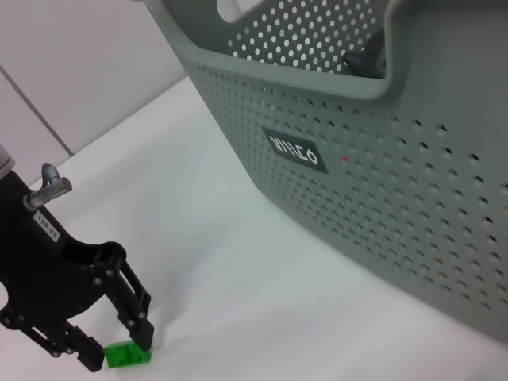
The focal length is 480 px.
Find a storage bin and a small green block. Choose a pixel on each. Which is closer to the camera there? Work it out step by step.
Storage bin: at (412, 182), depth ≈ 19.9 cm
Small green block: at (128, 354), depth ≈ 34.5 cm
Depths: 19.9 < 34.5
Answer: storage bin
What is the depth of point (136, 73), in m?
0.730
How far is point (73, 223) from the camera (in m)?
0.557
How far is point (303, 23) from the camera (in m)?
0.447
